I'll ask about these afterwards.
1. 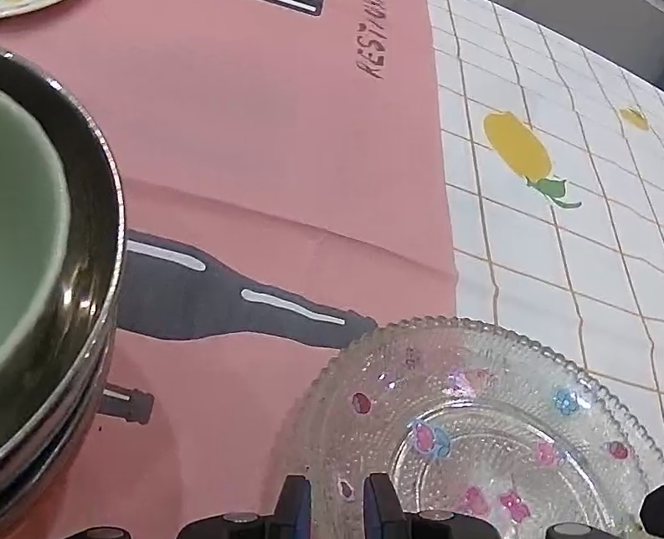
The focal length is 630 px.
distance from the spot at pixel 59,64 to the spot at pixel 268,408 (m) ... 0.20
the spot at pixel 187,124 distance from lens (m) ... 0.28
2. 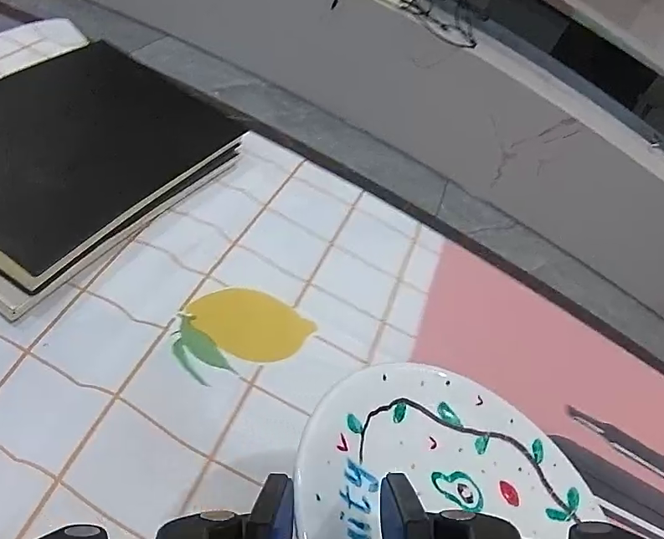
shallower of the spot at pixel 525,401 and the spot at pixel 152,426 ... spot at pixel 152,426
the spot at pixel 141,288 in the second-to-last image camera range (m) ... 0.22
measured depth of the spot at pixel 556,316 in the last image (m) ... 0.47
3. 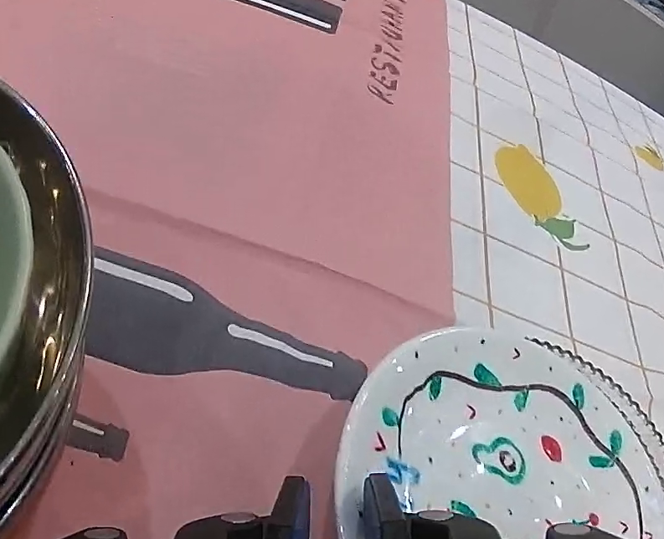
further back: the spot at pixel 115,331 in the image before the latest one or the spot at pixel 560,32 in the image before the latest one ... spot at pixel 560,32 in the image before the latest one
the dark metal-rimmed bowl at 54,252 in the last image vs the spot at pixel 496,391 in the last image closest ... dark metal-rimmed bowl at 54,252 in the last image
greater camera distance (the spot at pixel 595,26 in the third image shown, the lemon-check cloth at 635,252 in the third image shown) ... spot at pixel 595,26 in the third image shown
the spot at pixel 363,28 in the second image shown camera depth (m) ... 1.35
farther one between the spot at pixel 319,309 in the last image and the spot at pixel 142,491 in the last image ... spot at pixel 319,309 in the last image
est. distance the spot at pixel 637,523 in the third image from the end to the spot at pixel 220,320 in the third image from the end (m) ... 0.16
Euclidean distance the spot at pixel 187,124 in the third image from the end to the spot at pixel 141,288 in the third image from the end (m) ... 0.10
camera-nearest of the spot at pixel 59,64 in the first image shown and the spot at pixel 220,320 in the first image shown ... spot at pixel 220,320 in the first image shown
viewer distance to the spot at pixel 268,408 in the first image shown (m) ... 0.21
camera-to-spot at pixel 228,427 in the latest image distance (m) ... 0.20
